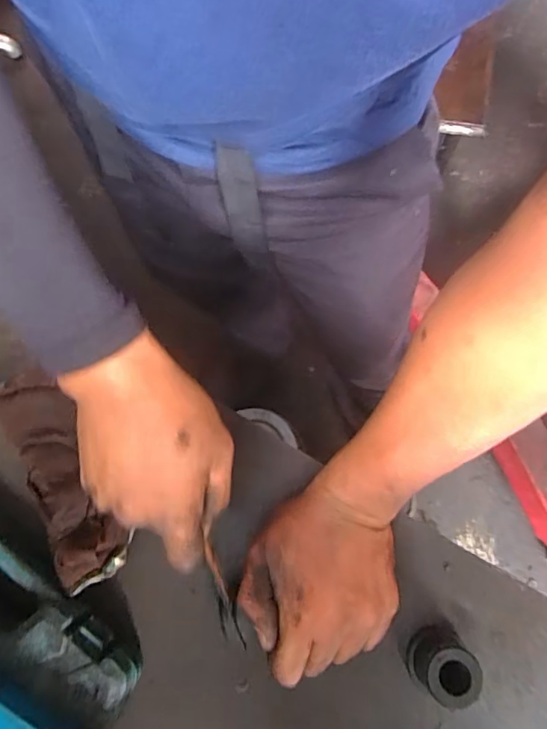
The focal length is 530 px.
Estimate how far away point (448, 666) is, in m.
0.362
